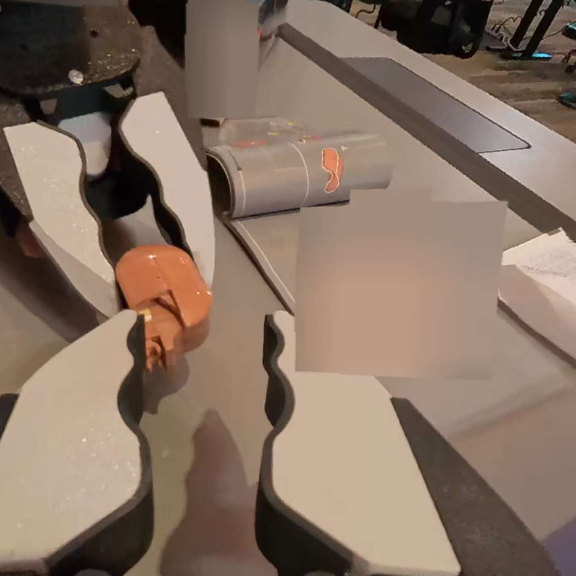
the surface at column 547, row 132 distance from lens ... 587 millimeters
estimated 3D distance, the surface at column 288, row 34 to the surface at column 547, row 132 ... 356 millimeters
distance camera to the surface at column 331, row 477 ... 75 millimeters
